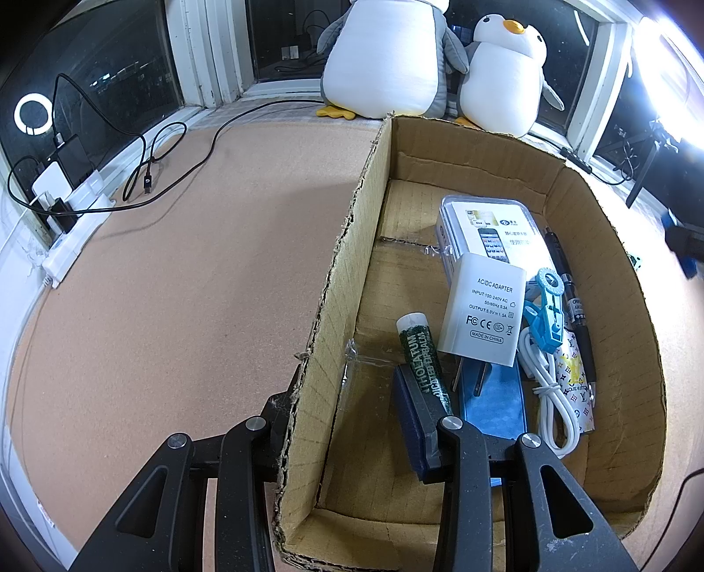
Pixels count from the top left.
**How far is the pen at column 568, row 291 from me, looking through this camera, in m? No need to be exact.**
0.15 m.

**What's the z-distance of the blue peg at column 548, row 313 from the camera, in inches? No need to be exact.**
Somewhere near 4 in.

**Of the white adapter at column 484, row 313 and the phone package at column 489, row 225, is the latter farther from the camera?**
yes

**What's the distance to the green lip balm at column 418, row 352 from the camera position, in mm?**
About 120 mm from the camera.

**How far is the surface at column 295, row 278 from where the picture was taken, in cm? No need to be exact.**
17 cm.

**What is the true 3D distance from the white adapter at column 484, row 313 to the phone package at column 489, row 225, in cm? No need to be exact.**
Somewhere around 8 cm.

